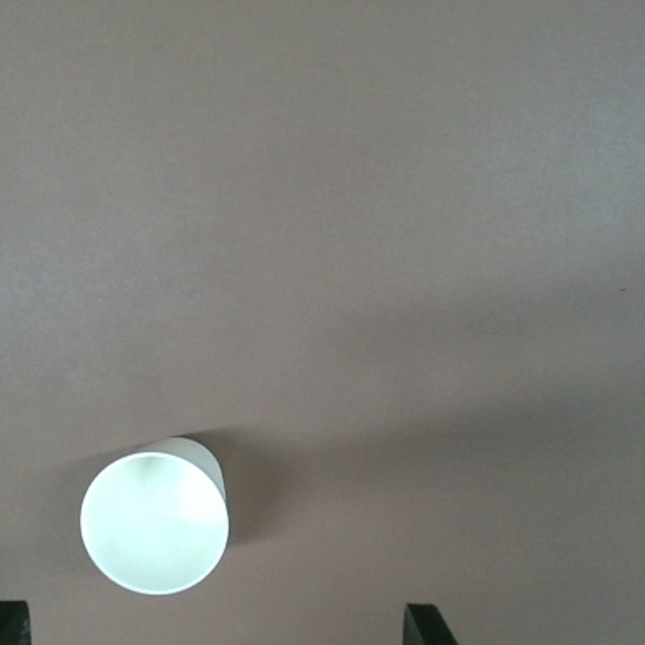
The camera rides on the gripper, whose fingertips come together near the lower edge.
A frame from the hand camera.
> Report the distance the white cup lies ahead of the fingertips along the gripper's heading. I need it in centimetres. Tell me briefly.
About 24.0 cm along the axis.
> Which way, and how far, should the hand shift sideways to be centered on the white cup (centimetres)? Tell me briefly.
Just about 5.5 cm left.
